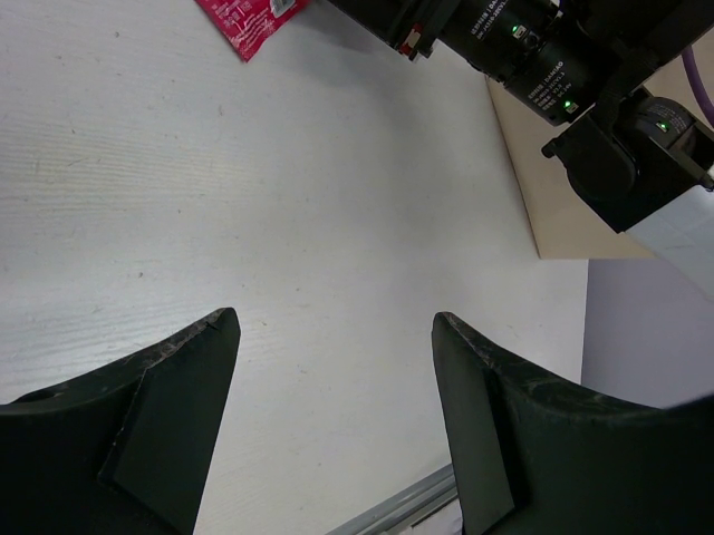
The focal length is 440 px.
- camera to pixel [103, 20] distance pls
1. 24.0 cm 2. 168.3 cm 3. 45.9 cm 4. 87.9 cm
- 1
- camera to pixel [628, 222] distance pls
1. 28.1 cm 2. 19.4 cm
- 1
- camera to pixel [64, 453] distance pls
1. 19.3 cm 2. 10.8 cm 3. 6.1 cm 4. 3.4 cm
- 3
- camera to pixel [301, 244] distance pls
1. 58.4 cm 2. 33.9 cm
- 2
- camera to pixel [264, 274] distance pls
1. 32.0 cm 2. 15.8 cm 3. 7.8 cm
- 1
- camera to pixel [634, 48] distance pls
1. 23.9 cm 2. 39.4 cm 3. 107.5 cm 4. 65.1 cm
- 1
